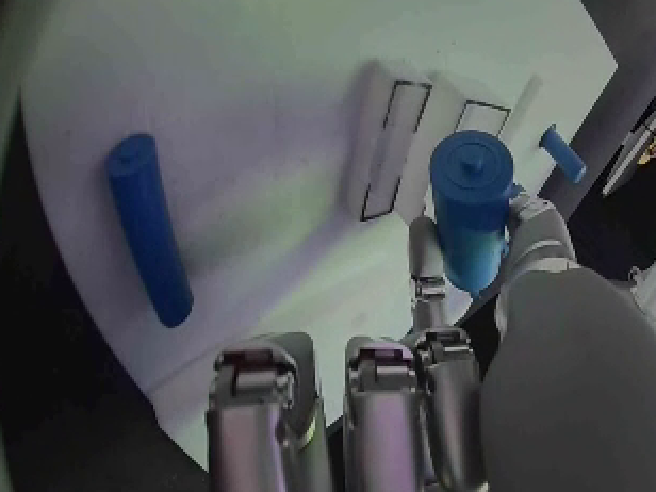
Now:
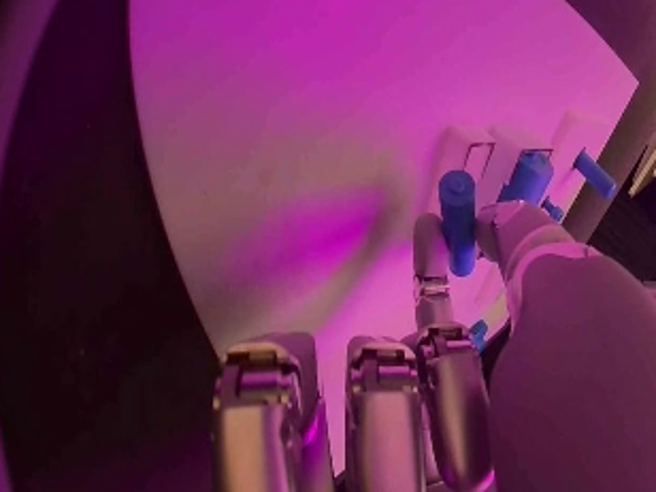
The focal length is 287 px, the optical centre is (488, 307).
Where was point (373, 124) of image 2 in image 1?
[271, 46]
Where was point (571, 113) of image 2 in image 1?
[539, 79]
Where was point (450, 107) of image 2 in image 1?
[377, 36]
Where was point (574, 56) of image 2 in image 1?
[544, 9]
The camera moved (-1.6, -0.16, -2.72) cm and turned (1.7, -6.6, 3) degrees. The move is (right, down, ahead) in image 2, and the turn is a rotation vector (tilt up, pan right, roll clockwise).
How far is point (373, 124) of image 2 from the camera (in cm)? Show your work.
In image 1: (271, 46)
Lens distortion: too large to triangulate
Depth by eye ≈ 8.8 cm
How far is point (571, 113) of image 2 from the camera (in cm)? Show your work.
In image 1: (539, 79)
Lens distortion: too large to triangulate
Depth by eye ≈ 19.4 cm
